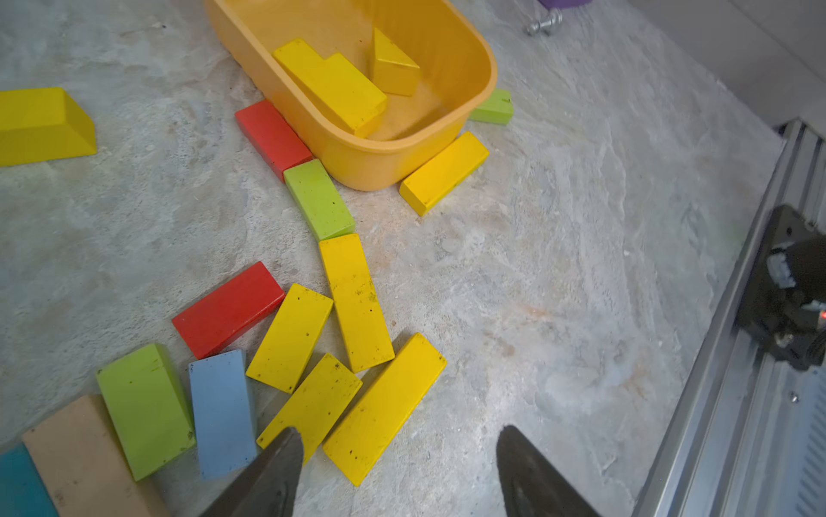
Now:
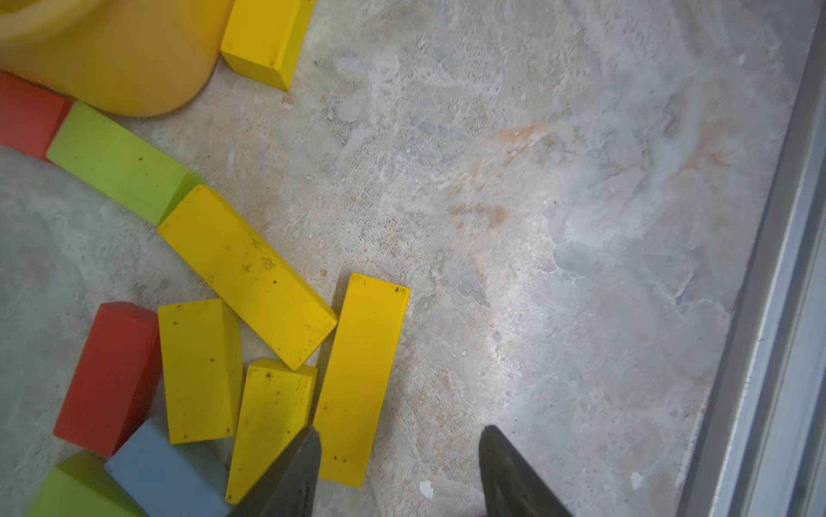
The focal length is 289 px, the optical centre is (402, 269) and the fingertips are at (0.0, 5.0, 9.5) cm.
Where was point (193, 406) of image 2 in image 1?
[277, 357]
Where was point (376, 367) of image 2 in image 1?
[405, 402]
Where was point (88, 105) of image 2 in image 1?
[322, 164]
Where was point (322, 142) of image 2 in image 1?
[427, 252]
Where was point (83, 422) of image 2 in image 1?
[196, 326]
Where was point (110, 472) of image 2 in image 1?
[190, 370]
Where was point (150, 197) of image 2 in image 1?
[327, 223]
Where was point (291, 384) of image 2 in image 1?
[348, 380]
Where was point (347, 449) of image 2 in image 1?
[363, 449]
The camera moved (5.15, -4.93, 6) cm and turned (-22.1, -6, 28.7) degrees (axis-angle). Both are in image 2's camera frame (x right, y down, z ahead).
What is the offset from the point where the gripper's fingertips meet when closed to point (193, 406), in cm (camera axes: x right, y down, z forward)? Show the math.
Same point in image 1: (277, 357)
Lens distortion: small
With the camera's turn undone = (277, 357) rotated by (22.1, 6, -28.7) degrees = (343, 283)
Disparity in x = 343 - 193 = 150 px
Pixels from centre = 343 - 402 = -59 px
Depth = (focal length × move right - pixels from centre × move ahead) / disparity = (289 × 5.15 - (-59) × 6) / 150 = (1488.35 - (-354)) / 150 = 1842.35 / 150 = 12.3 cm
Right of the camera ≈ -8.8 cm
Down from the camera ≈ 5.4 cm
From the fingertips = (right, down, depth) - fingertips = (-8.8, 5.4, 12.3) - (0.0, 5.0, 9.5) = (-8.8, 0.4, 2.8) cm
Between the fingers? no
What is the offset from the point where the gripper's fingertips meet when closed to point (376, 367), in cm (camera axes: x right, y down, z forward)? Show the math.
Same point in image 1: (405, 402)
Lens distortion: small
With the camera's turn undone = (405, 402) rotated by (22.1, 6, -28.7) degrees = (466, 264)
Disparity in y = 264 - 367 = -103 px
Pixels from centre = 264 - 269 = -5 px
Depth = (focal length × move down - pixels from centre × move ahead) / disparity = (289 × (-4.93) - (-5) × 6) / (-103) = (-1424.77 - (-30)) / (-103) = -1394.77 / (-103) = 13.5 cm
Right of the camera ≈ -1.2 cm
Down from the camera ≈ 4.3 cm
From the fingertips = (right, down, depth) - fingertips = (-1.2, 4.3, 13.5) - (0.0, 5.0, 9.5) = (-1.2, -0.7, 4.0) cm
Between the fingers? no
